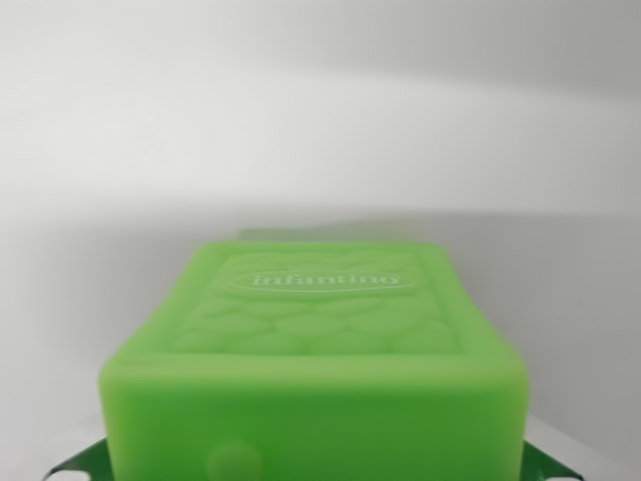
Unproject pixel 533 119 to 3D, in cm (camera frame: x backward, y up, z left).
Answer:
(-11.2, 2.7, -4.5)

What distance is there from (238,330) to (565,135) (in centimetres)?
8.5

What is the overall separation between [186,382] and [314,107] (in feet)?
0.228

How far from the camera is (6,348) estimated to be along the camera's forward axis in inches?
5.03

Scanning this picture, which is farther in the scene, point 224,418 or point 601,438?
point 601,438

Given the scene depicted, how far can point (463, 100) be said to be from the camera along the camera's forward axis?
0.111 metres

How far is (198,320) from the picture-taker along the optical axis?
2.91 inches

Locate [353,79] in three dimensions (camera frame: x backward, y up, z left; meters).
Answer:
(-0.110, 0.035, -0.005)

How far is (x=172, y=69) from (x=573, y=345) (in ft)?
0.375

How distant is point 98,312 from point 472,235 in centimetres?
9.2

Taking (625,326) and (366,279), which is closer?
(366,279)

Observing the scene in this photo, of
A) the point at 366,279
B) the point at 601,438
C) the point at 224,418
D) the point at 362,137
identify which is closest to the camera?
the point at 224,418

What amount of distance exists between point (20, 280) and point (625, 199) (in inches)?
5.63

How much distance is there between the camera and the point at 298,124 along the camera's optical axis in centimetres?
11.2

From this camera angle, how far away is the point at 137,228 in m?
0.119

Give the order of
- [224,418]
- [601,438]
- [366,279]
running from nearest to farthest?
1. [224,418]
2. [366,279]
3. [601,438]

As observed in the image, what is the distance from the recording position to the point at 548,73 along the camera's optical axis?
10.9 centimetres

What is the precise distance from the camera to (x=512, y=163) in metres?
0.115

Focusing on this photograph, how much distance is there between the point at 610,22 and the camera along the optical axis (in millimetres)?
106

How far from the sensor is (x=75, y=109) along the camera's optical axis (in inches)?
4.40

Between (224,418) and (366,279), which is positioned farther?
(366,279)

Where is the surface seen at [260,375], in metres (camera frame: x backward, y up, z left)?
(-0.063, -0.016, 0.008)

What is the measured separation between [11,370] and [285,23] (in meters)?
0.108
